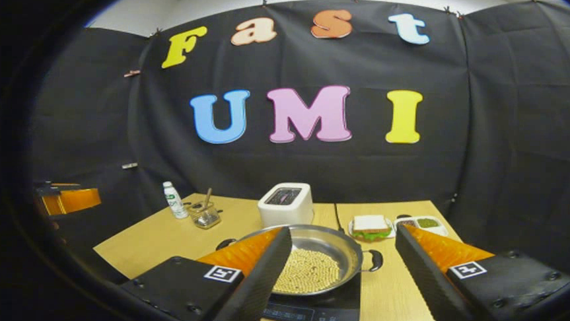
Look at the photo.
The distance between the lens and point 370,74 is 29.8 inches.
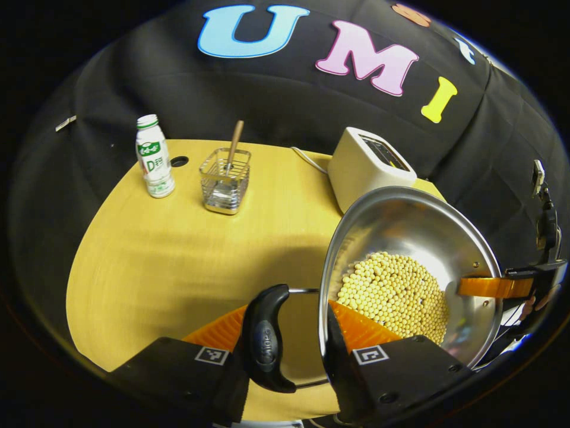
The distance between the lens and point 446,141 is 26.7 inches.
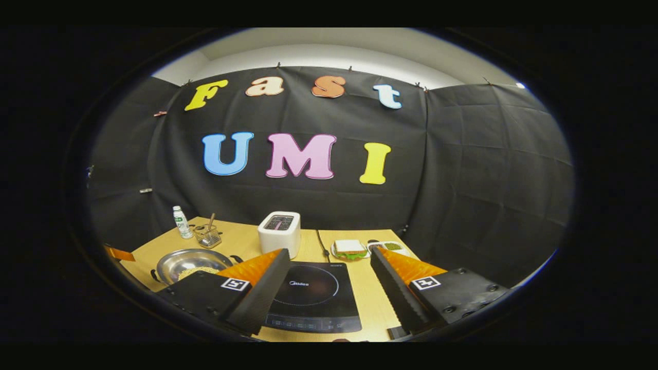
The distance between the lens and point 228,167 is 31.4 inches.
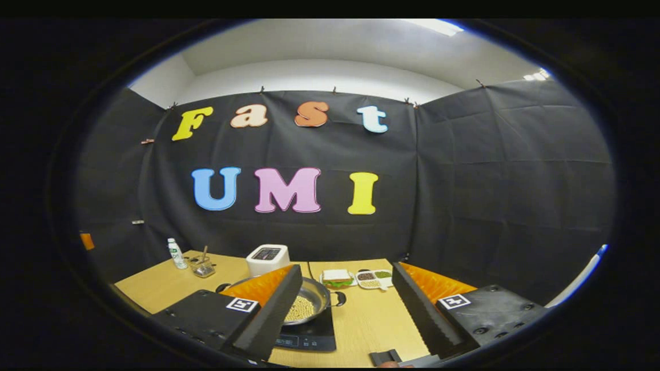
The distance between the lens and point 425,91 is 45.3 inches.
